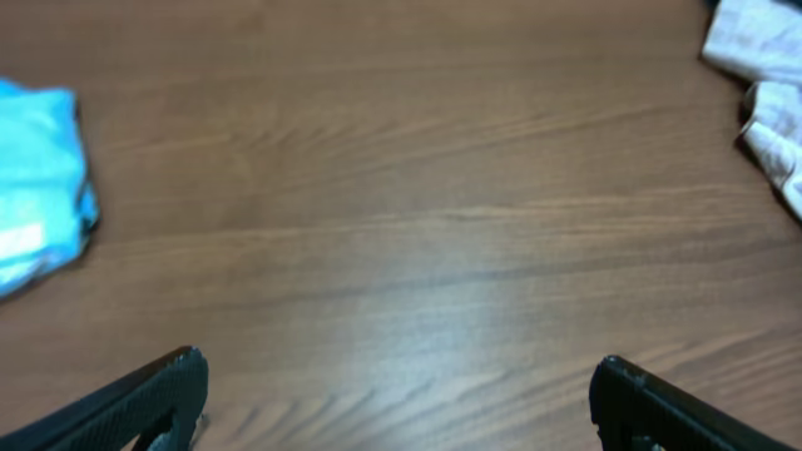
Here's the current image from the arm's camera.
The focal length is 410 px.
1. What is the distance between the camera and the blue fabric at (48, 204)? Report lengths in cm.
34.1
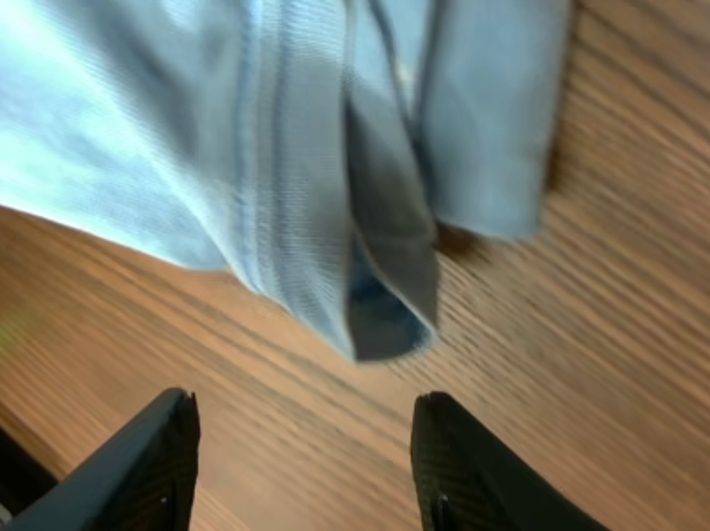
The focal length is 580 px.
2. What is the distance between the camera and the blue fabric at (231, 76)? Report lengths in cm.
12.6
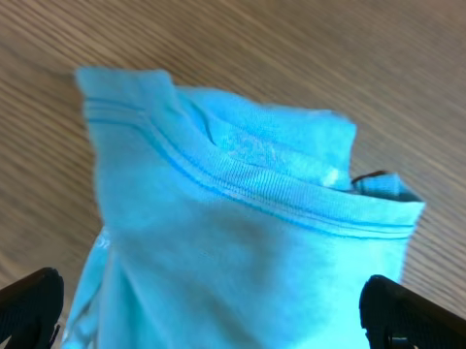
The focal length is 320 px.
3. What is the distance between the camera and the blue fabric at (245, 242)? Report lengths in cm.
18.3
